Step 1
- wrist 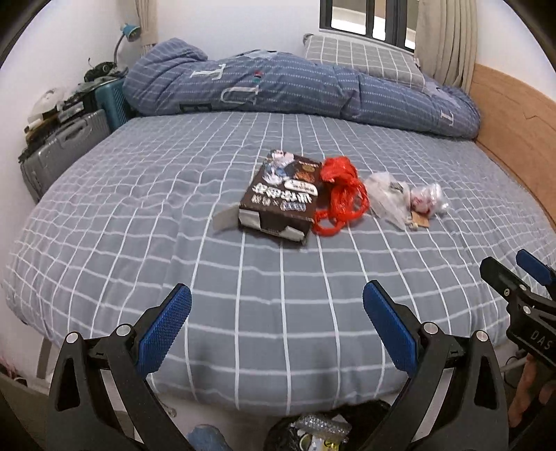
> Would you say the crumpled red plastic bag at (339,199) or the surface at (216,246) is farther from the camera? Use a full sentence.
From the camera's viewpoint, the farther of the crumpled red plastic bag at (339,199) and the surface at (216,246) is the crumpled red plastic bag at (339,199).
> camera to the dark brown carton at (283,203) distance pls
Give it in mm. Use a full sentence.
The dark brown carton at (283,203) appears at a camera distance of 255 mm.
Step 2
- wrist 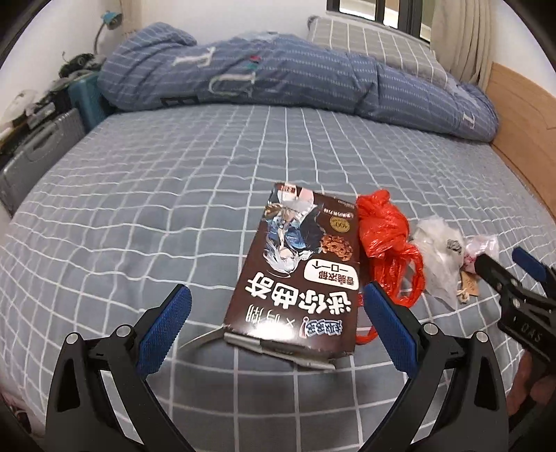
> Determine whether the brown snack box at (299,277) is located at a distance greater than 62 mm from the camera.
yep
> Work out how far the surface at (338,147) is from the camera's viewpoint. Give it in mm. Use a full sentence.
By my estimate, the surface at (338,147) is 419 mm from the camera.
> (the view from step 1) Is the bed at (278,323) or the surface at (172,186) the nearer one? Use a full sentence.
Between the bed at (278,323) and the surface at (172,186), the one closer to the camera is the bed at (278,323).
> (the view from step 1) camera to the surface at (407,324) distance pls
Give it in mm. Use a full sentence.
The camera depth at the surface at (407,324) is 68 mm.
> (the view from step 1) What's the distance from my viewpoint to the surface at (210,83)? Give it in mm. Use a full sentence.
From where the picture was taken, the surface at (210,83) is about 681 mm away.
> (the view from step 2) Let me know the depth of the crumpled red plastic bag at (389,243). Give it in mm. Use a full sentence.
The depth of the crumpled red plastic bag at (389,243) is 165 mm.
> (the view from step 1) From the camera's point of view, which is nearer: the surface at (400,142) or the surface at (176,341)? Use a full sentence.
Weighing the surface at (400,142) against the surface at (176,341) for camera distance, the nearer is the surface at (176,341).
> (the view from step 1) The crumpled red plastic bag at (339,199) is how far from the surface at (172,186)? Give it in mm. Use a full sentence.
The estimated distance from the crumpled red plastic bag at (339,199) to the surface at (172,186) is 287 mm.
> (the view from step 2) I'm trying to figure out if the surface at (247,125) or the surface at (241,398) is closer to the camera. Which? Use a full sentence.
Of the surface at (247,125) and the surface at (241,398), the lower depth value goes to the surface at (241,398).
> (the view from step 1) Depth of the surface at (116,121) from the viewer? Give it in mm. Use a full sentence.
The range from the camera to the surface at (116,121) is 724 mm.
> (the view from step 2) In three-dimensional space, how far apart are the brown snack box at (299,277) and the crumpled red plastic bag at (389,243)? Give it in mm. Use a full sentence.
The estimated distance from the crumpled red plastic bag at (389,243) to the brown snack box at (299,277) is 85 mm.
